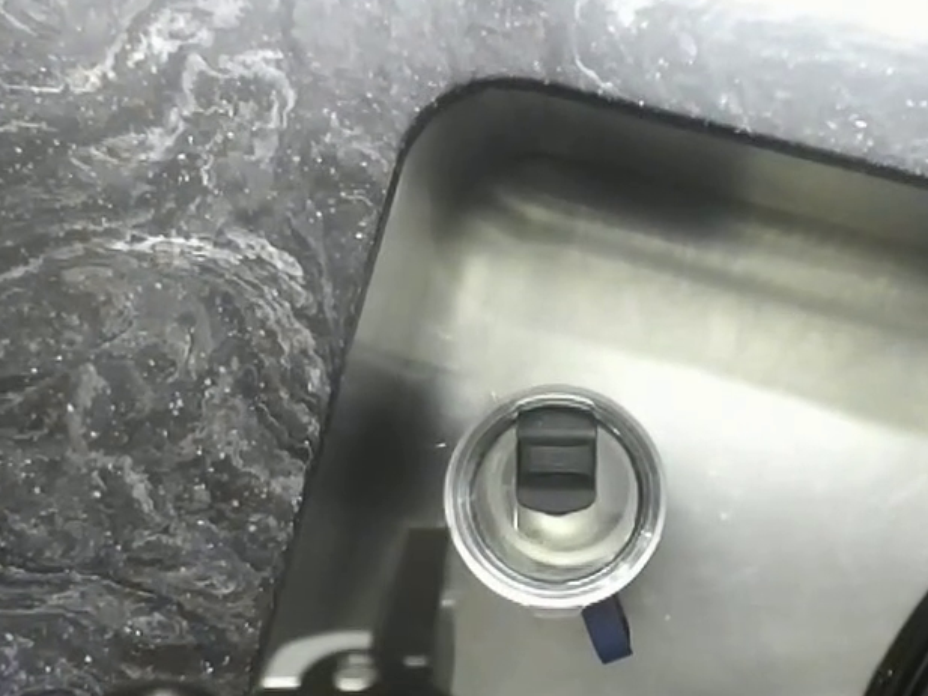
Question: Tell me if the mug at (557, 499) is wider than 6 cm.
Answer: yes

